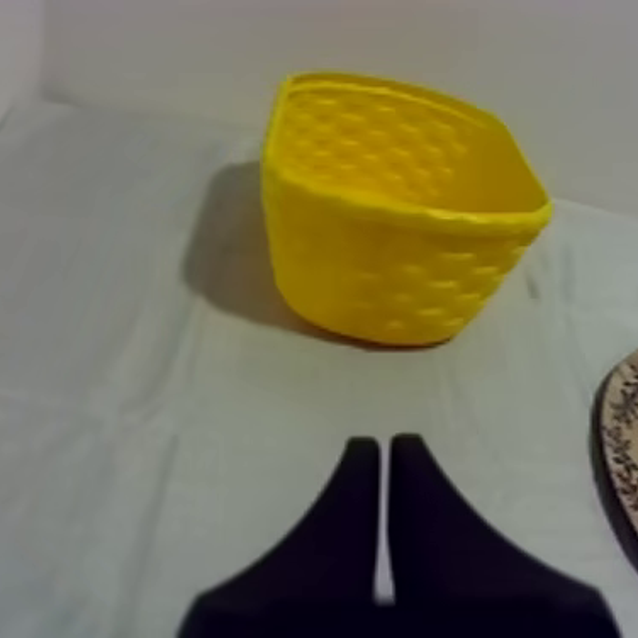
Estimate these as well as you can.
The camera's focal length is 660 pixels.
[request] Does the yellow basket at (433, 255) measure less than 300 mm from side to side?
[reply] yes
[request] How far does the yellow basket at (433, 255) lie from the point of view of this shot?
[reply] 387 mm
